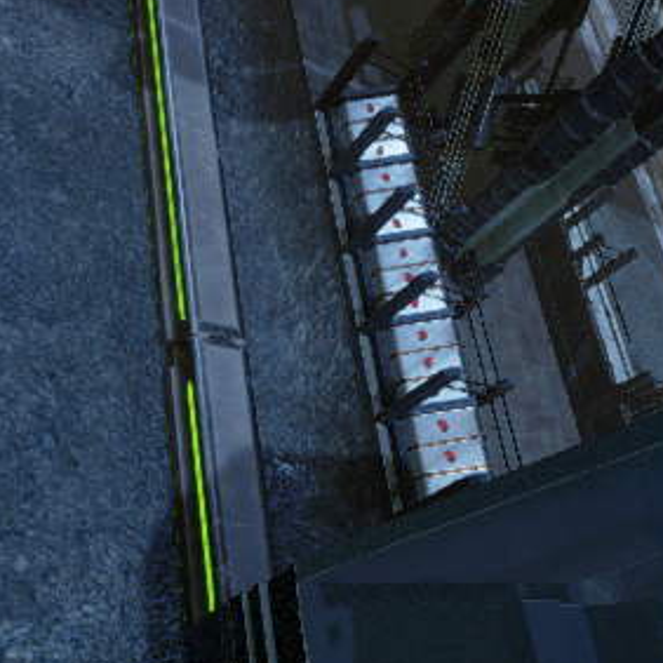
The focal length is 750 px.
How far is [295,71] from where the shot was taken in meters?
11.7

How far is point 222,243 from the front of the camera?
9.31 metres

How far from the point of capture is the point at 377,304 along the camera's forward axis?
9579mm

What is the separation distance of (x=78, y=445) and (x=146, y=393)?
1075mm

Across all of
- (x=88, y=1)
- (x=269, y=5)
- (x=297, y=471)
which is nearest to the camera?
(x=297, y=471)

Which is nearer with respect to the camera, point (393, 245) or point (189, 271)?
point (189, 271)

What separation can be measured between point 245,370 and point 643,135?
5168 millimetres

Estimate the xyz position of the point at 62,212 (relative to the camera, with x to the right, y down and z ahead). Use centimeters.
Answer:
(-314, -131, 910)

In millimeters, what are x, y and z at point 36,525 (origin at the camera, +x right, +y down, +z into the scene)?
(-2828, 1867, 6918)

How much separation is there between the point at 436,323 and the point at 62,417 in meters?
4.46

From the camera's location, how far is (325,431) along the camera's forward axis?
894cm

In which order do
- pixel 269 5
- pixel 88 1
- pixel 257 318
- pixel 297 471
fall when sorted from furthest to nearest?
pixel 269 5 → pixel 88 1 → pixel 257 318 → pixel 297 471

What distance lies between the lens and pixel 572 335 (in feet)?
38.3

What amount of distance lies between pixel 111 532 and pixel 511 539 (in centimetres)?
457

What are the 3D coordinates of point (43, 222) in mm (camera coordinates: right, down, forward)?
(-3287, -1172, 8869)

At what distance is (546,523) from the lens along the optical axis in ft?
13.1

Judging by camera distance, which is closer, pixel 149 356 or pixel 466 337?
pixel 149 356

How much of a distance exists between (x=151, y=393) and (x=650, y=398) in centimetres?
669

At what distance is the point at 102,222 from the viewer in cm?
937

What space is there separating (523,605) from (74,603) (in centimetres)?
465

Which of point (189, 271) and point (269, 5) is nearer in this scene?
point (189, 271)

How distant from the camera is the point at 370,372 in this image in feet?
29.8

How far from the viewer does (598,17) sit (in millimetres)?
20773
